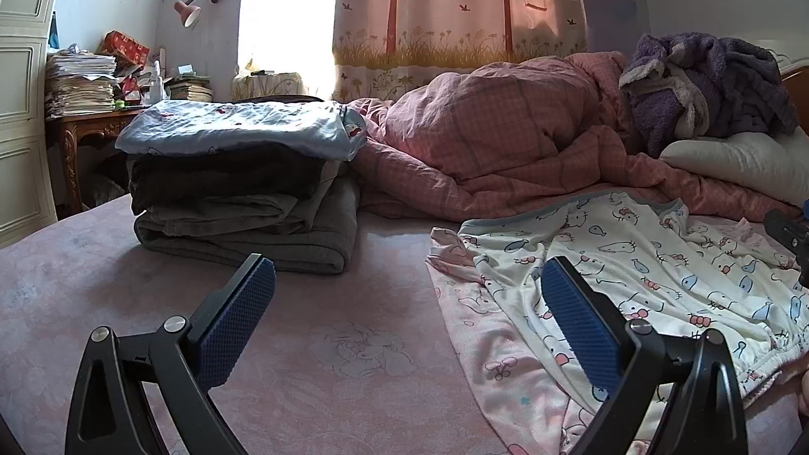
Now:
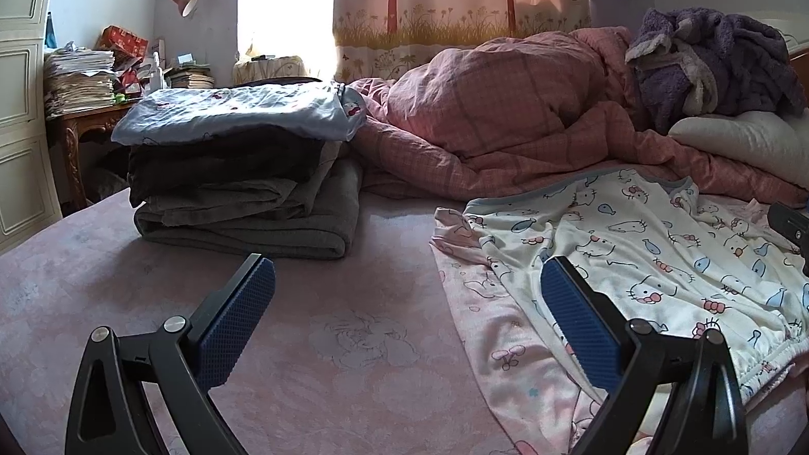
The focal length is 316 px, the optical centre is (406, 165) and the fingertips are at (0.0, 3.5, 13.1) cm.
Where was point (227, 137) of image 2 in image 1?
[232, 152]
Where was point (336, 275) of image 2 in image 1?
[335, 289]
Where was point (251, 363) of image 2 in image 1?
[253, 370]
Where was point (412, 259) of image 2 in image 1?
[409, 276]
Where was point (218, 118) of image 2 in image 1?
[223, 133]
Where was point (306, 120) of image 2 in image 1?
[309, 140]
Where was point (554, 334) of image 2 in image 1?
[545, 347]
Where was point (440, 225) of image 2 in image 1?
[436, 245]
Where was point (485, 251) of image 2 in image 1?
[479, 270]
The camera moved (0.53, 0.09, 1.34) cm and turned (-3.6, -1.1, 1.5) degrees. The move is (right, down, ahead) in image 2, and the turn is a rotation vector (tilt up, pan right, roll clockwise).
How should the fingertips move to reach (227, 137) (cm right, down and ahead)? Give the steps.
In image 1: (232, 152)
Lens distortion: too large to triangulate
Estimated depth ~ 28.9 cm
Right of the camera ~ -18.5 cm
Down from the camera ~ -2.9 cm
Offset = (right, down, depth) - fingertips = (-18.5, -2.9, 28.9) - (0.0, 3.5, 13.1) = (-18.5, -6.4, 15.8) cm
Is that point where the fingertips would close? no
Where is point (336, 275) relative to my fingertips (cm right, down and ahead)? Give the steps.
In image 1: (335, 289)
Lens distortion: too large to triangulate
Estimated depth ~ 27.6 cm
Right of the camera ~ -6.4 cm
Down from the camera ~ 10.2 cm
Offset = (right, down, depth) - fingertips = (-6.4, 10.2, 27.6) - (0.0, 3.5, 13.1) = (-6.4, 6.7, 14.5) cm
Is that point where the fingertips would close? no
